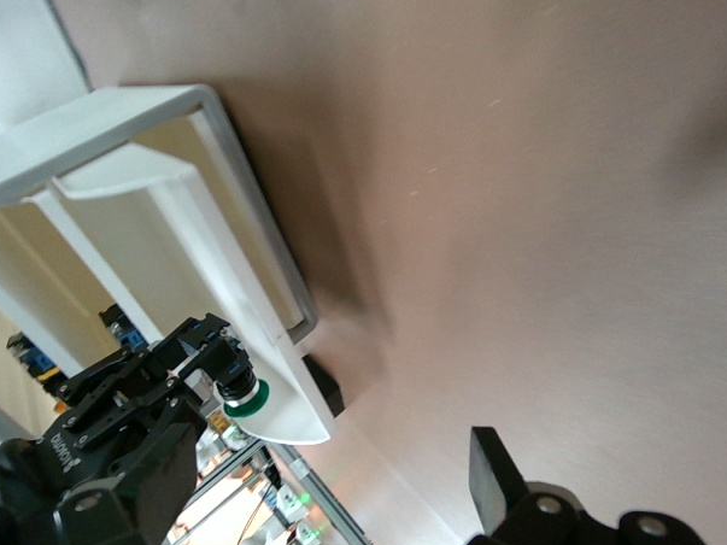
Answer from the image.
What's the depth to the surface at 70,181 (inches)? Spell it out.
Thirteen inches
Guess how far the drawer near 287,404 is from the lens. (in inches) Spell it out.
Seventeen inches
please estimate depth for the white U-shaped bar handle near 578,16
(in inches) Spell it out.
No white U-shaped bar handle in this image
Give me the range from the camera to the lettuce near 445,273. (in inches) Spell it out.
Not in this picture
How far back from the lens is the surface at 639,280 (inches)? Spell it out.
Eight inches
